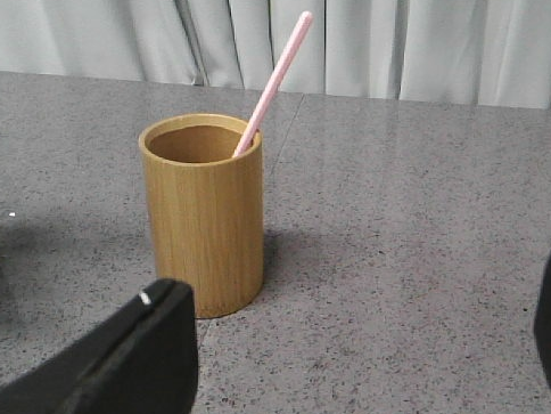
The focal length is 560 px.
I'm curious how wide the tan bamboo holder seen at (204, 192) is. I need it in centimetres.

7.7 cm

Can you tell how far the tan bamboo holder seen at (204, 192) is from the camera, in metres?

Around 0.367 m.

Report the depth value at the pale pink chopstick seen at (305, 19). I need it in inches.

Close to 14.7 in.

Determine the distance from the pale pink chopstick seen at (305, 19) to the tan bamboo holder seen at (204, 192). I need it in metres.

0.132 m or so.

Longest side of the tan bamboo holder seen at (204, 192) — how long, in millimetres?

Somewhere around 151 mm.

